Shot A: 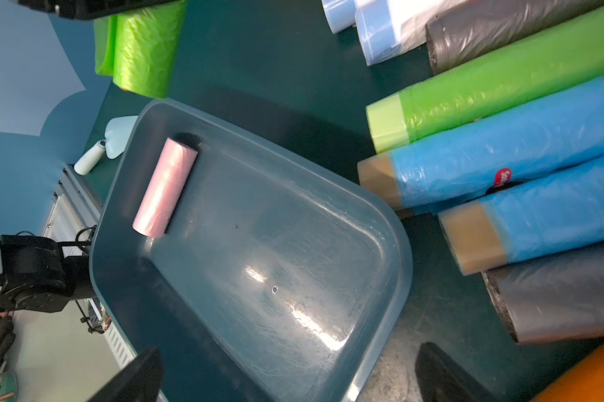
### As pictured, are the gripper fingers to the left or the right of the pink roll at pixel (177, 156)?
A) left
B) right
B)

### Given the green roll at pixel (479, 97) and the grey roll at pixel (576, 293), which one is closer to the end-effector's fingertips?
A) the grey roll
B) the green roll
A)

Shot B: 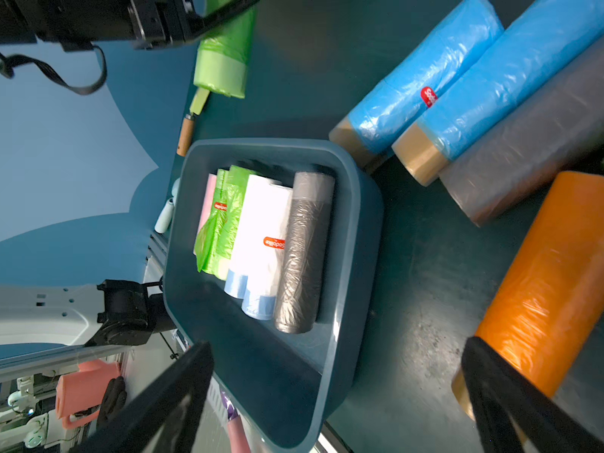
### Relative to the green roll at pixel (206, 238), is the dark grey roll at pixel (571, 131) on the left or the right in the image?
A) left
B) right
B)

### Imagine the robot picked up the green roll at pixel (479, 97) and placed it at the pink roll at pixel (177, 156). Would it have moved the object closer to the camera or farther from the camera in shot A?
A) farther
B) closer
A)

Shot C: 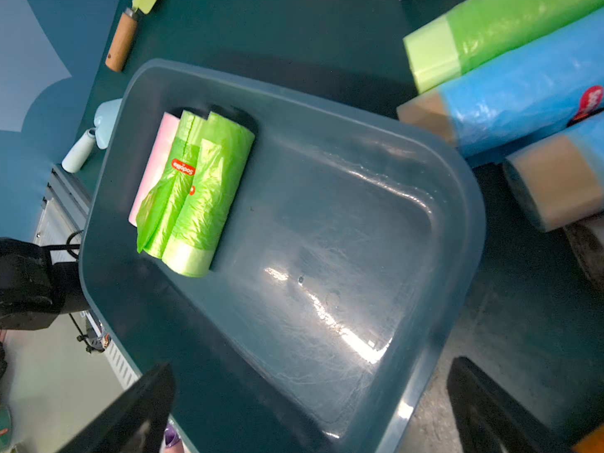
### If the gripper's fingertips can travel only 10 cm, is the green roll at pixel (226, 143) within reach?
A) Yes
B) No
B)

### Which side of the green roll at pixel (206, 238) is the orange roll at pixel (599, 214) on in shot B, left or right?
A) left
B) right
B)

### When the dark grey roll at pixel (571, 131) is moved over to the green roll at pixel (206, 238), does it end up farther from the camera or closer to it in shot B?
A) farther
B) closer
A)

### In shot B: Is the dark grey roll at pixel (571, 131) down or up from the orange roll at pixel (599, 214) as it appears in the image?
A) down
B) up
B)

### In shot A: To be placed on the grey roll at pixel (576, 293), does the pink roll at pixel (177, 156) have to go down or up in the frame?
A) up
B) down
B)

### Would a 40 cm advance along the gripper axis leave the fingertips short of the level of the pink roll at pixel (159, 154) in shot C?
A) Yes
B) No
B)

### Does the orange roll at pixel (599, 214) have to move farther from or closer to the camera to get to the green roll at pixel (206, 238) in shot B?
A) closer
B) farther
B)

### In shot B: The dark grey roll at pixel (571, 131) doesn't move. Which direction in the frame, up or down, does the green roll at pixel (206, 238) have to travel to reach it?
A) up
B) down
A)

